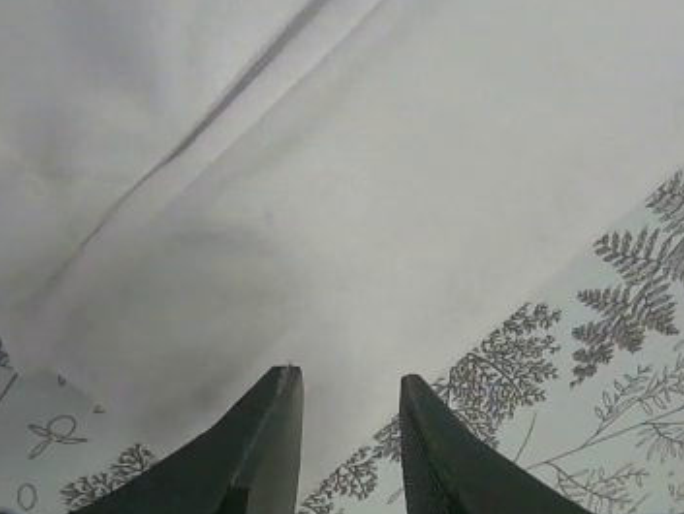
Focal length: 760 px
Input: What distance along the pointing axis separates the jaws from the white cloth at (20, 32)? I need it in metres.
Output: 0.035 metres
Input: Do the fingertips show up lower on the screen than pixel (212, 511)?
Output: No
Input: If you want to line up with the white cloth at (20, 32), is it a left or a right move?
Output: Left
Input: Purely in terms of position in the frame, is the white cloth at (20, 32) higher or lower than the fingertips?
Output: Higher
